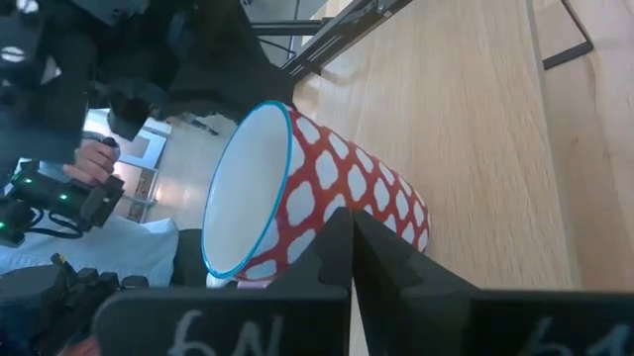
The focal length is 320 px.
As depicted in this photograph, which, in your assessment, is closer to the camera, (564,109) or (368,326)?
(368,326)

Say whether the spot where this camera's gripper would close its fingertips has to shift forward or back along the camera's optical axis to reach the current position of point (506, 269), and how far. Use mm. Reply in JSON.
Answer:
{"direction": "forward", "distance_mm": 35}

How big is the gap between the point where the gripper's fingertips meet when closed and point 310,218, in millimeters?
13

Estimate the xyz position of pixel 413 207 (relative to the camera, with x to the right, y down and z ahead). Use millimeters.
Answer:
(49, 15, 160)

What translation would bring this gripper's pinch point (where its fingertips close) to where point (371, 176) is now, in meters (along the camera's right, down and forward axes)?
(0.013, -0.019, 0.026)

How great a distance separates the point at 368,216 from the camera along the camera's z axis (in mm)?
99

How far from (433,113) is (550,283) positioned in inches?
4.63

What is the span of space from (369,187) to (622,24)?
0.30 metres

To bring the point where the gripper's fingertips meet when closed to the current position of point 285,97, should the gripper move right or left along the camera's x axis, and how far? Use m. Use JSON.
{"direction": "left", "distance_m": 0.028}

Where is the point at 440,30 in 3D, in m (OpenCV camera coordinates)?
(0.089, -0.105, 0.227)

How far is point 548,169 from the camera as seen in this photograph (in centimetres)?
14.4

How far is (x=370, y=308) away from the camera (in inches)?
3.01

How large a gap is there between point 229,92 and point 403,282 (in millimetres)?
147

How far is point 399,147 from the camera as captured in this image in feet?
0.73

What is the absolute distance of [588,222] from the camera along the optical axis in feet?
0.79

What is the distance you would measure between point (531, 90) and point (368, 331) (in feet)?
0.50

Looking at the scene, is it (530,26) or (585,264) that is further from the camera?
(585,264)

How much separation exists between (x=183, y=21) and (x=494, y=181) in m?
0.17

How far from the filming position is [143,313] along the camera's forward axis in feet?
0.11

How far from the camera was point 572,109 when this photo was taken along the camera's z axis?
275 mm

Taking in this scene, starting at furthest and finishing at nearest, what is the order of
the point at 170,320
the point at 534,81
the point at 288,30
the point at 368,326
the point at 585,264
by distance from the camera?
the point at 288,30 > the point at 585,264 > the point at 534,81 > the point at 368,326 > the point at 170,320

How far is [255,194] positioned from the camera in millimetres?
148

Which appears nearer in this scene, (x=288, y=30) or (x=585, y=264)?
(x=585, y=264)

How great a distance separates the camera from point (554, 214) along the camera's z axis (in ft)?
0.45

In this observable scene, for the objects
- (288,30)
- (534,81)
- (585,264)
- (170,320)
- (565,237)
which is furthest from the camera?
(288,30)

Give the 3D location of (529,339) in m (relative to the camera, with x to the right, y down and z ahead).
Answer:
(0.024, 0.018, 0.035)
